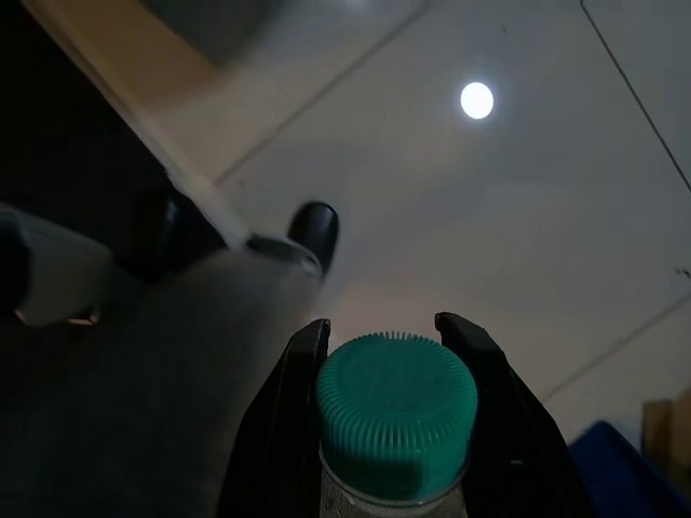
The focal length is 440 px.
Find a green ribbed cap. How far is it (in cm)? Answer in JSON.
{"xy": [396, 417], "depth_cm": 6.8}
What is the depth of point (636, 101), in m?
0.592
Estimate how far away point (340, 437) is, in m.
0.069
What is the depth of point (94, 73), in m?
0.593
